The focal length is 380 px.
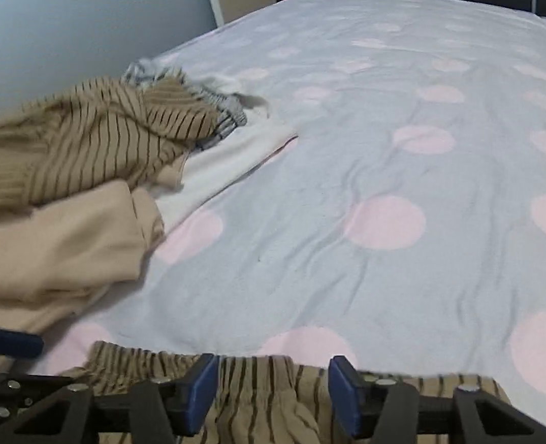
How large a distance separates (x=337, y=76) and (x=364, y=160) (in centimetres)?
24.7

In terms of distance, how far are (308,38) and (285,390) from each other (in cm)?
76.2

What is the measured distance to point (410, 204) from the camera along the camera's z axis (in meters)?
0.327

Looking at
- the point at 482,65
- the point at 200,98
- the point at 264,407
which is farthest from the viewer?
the point at 482,65

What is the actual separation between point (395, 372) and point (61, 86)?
1.604m

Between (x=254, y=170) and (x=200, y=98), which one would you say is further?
(x=200, y=98)

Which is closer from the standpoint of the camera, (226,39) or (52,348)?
(52,348)

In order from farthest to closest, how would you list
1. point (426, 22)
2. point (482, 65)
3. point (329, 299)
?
point (426, 22) > point (482, 65) > point (329, 299)

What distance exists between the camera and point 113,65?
4.910ft

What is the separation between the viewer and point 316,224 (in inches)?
12.89

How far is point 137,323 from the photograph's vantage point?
11.12 inches

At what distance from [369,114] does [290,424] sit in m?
0.397

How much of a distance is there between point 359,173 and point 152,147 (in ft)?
0.695

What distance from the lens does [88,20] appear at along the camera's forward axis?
4.340 feet

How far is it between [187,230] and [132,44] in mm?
1546

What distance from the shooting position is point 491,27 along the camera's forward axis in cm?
75.9

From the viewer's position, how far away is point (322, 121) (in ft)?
1.516

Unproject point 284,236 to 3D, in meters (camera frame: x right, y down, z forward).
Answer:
(0.010, 0.012, 0.323)

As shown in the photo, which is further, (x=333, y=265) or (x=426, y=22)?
(x=426, y=22)

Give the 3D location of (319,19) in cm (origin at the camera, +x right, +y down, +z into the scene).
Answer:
(11.8, -52.9, 89.4)

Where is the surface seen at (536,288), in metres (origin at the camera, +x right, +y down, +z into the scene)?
(0.201, 0.044, 0.240)

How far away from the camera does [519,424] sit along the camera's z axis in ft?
0.206

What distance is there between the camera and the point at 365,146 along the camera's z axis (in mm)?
405
